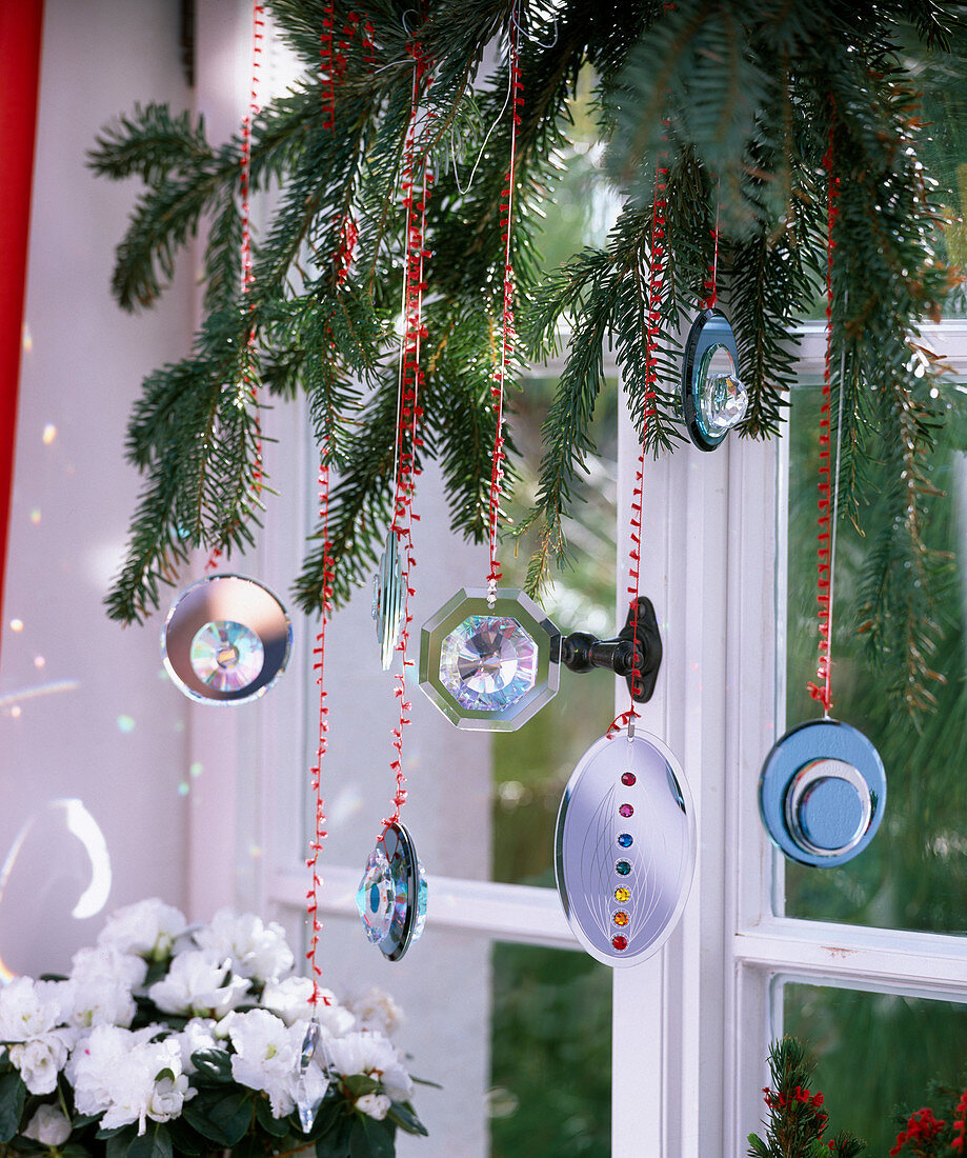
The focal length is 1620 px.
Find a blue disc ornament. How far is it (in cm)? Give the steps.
Position in the image: (822, 794)
Endpoints: (817, 866), (828, 719)
Size in pixels = √((828 − 817)² + (866 − 719)²) = 147 px
True size ≈ 7.5 cm
Distance from the camera = focal length × true size ÷ size in pixels = 1620 × 7.5 ÷ 147 = 82.7 cm
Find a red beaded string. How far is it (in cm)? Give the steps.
Position in the image: (406, 397)
Endpoints: (395, 820), (418, 50)
Size in pixels = √((418 − 395)² + (820 − 50)²) = 770 px
True size ≈ 46.4 cm
Distance from the camera = focal length × true size ÷ size in pixels = 1620 × 46.4 ÷ 770 = 97.6 cm
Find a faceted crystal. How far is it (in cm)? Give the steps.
Position in the image: (487, 662)
Endpoints: (448, 691), (528, 635)
Size in pixels = √((528 − 448)² + (691 − 635)²) = 98 px
True size ≈ 5.3 cm
Distance from the camera = focal length × true size ÷ size in pixels = 1620 × 5.3 ÷ 98 = 87.6 cm
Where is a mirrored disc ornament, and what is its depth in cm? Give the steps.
Position in the image: (624, 846)
Endpoints: (618, 964), (636, 733)
Size in pixels = √((636 − 618)² + (964 − 733)²) = 232 px
True size ≈ 12.7 cm
Distance from the camera = focal length × true size ÷ size in pixels = 1620 × 12.7 ÷ 232 = 88.7 cm
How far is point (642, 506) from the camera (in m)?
1.082
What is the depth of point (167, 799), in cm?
128.8
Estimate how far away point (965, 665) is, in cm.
102.3
